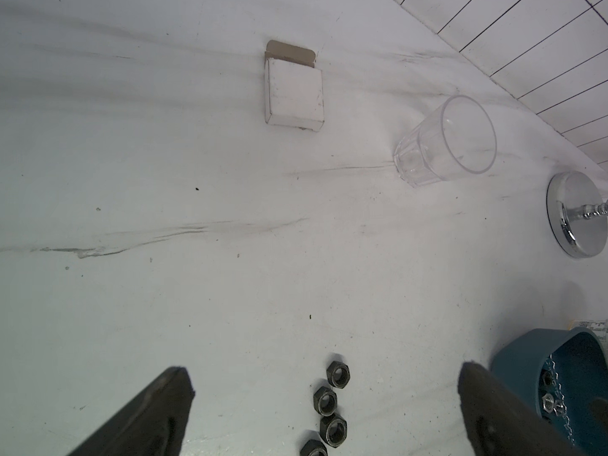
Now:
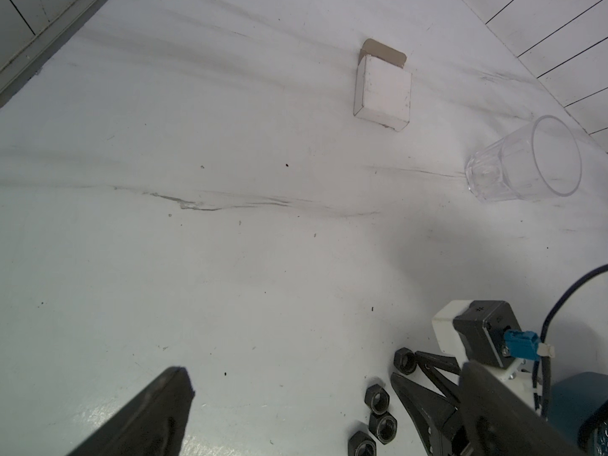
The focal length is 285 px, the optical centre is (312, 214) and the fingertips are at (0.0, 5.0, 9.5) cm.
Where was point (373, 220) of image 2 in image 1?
[301, 227]
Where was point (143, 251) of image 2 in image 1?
[41, 312]
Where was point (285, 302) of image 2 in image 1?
[213, 331]
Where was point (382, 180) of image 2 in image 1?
[305, 185]
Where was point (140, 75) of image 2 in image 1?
[8, 122]
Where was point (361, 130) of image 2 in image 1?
[276, 137]
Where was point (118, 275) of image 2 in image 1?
[15, 344]
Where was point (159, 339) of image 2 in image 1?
[75, 400]
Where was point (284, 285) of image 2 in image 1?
[210, 314]
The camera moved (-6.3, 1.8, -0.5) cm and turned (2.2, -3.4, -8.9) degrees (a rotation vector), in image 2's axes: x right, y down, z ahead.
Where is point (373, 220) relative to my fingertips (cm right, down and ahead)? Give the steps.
In image 1: (301, 227)
Lens distortion: small
With the camera's turn undone = (301, 227) rotated by (-2.2, 3.4, 8.9) degrees = (315, 237)
Parallax in x = 315 - 373 = -58 px
Pixels from centre = 315 - 312 = 3 px
Depth = (focal length * move right - pixels from centre * move ahead) / parallax = (285 * (-6.3) - 3 * (-0.5)) / (-58) = (-1795.5 - (-1.5)) / (-58) = -1794 / (-58) = 30.9 cm
Right of the camera: about 6.6 cm
Down from the camera: about 0.5 cm
From the fingertips = (right, down, depth) - fingertips = (6.6, 0.5, 30.9) - (0.0, 5.0, 9.5) = (6.6, -4.5, 21.4) cm
Between the fingers? no
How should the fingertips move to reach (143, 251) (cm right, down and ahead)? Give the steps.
In image 1: (41, 312)
Lens distortion: small
With the camera's turn undone = (41, 312) rotated by (-2.2, 3.4, 8.9) degrees = (57, 278)
Parallax in x = 57 - 143 = -86 px
Pixels from centre = 57 - 312 = -255 px
Depth = (focal length * move right - pixels from centre * move ahead) / parallax = (285 * (-6.3) - (-255) * (-0.5)) / (-86) = (-1795.5 - 127.5) / (-86) = -1923 / (-86) = 22.4 cm
Right of the camera: about -13.4 cm
Down from the camera: about 2.7 cm
From the fingertips = (right, down, depth) - fingertips = (-13.4, 2.7, 22.4) - (0.0, 5.0, 9.5) = (-13.4, -2.3, 12.9) cm
Between the fingers? no
